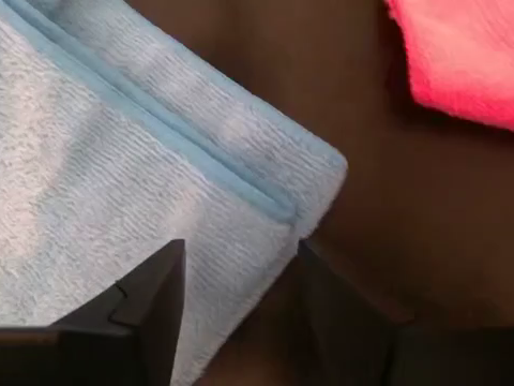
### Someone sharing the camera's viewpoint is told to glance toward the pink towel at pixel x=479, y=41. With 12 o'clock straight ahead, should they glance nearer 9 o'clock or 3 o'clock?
3 o'clock

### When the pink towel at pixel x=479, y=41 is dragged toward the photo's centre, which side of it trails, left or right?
right

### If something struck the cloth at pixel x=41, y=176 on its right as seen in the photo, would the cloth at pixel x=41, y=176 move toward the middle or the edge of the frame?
the edge

